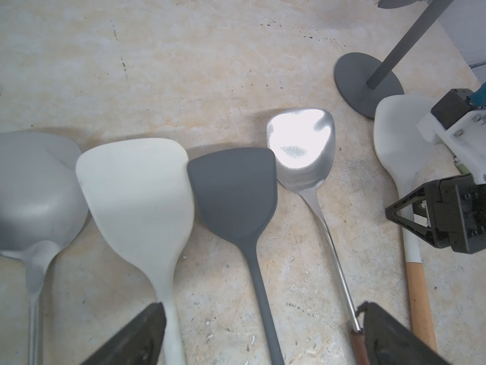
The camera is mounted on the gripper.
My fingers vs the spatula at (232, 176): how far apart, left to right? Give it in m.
left by 0.024 m
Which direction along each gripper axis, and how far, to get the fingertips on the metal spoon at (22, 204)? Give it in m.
left by 0.196 m / up by 0.004 m / forward by 0.086 m
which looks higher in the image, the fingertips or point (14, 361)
the fingertips
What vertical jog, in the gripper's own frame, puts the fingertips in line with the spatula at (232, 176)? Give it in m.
up by 0.009 m
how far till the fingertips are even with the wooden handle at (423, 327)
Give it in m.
0.082 m
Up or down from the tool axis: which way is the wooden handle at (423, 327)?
down
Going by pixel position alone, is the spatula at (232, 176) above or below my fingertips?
above
